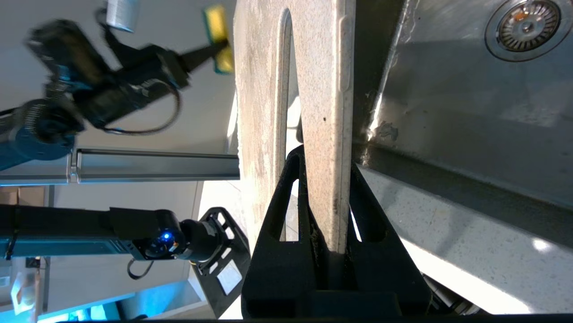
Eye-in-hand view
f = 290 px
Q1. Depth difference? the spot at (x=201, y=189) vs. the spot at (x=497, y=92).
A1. That's about 69.6 inches.

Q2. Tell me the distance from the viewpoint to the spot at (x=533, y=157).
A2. The spot at (x=533, y=157) sits about 17.9 inches away.

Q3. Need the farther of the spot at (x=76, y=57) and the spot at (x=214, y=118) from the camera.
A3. That would be the spot at (x=214, y=118).

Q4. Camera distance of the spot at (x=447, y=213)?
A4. The depth is 14.0 inches.

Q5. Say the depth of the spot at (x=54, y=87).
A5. Maybe 14.5 inches.

